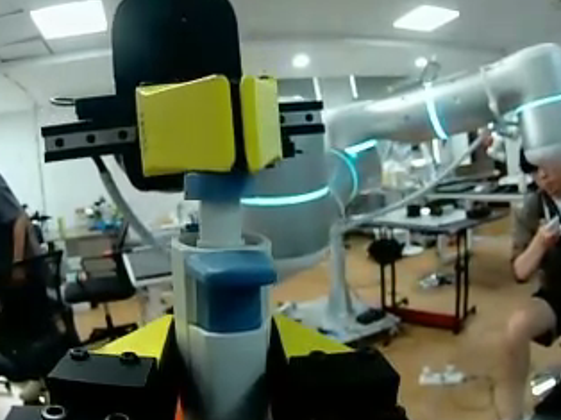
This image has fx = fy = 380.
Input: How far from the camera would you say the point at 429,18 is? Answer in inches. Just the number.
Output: 148.9
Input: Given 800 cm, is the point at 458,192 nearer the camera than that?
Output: Yep
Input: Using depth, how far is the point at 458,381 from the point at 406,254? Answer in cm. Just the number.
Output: 275.2
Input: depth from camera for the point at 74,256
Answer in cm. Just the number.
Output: 346.3
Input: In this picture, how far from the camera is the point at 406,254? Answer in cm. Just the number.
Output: 434.2
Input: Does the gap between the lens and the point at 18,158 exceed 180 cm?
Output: Yep
